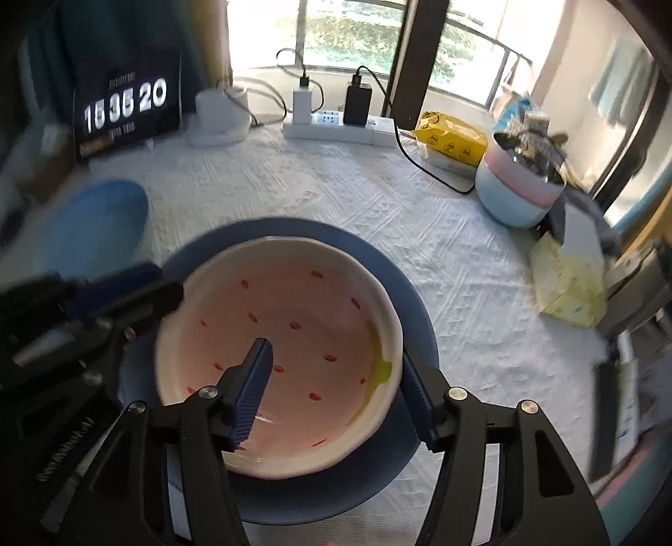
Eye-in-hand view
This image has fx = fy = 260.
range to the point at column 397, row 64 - 39.3cm.
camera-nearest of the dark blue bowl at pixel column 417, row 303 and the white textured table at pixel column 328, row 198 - The dark blue bowl.
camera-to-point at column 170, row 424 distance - 6.1cm.
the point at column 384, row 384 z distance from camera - 10.1cm.
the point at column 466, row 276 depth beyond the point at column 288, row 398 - 10.9cm.
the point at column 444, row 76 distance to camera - 138.2cm.
